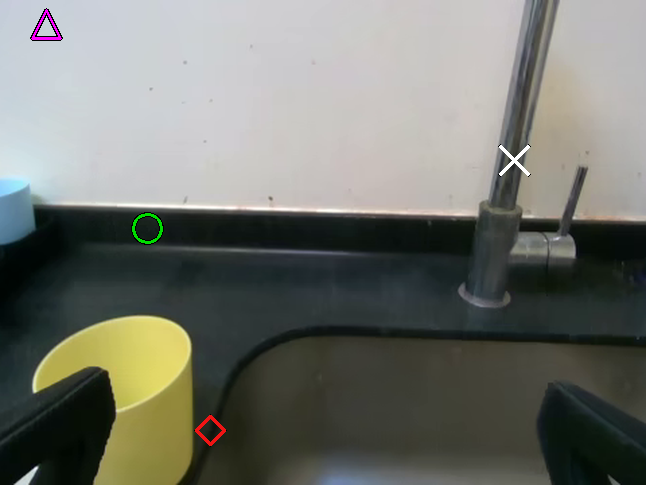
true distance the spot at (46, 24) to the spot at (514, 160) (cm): 45.9
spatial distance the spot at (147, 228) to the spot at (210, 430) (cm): 29.1
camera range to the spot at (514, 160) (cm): 36.1
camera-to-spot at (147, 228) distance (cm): 50.8
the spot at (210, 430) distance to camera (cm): 28.8
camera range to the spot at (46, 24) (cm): 43.5
